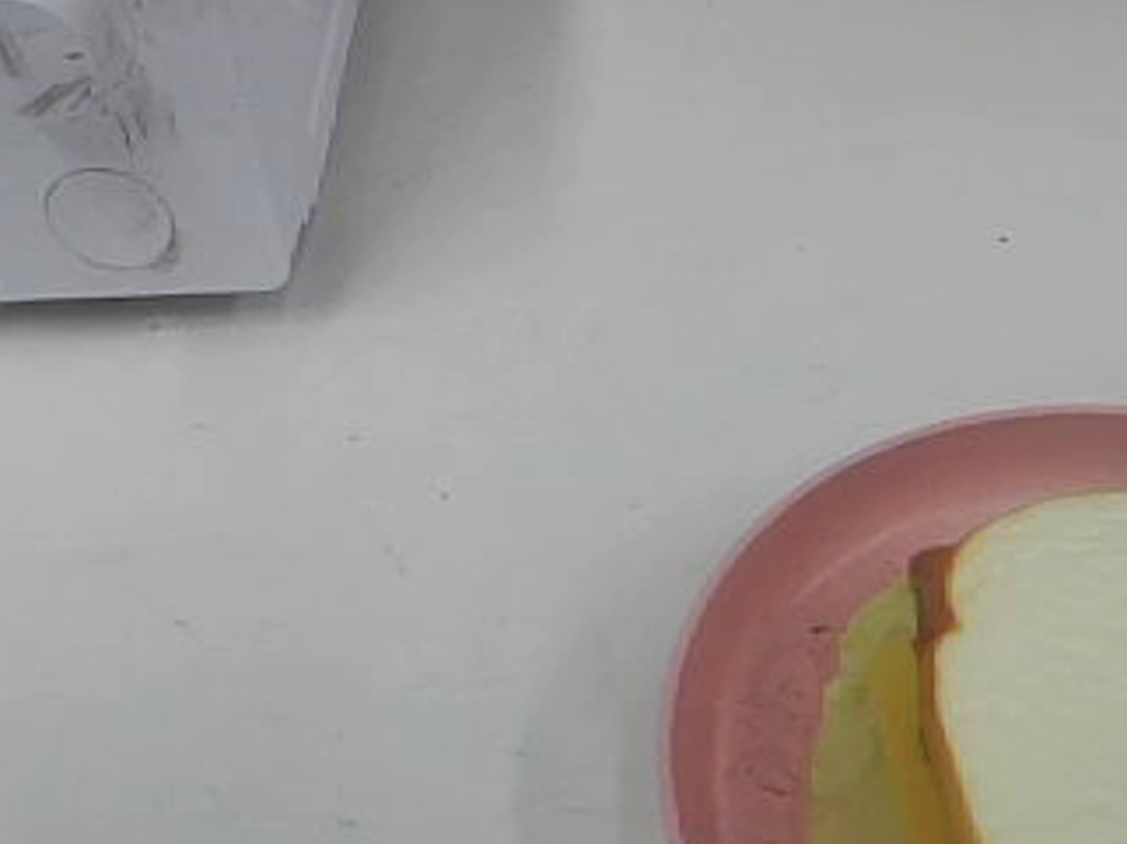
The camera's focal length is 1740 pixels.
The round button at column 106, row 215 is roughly 3 centimeters across.
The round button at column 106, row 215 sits 50 centimeters from the camera.
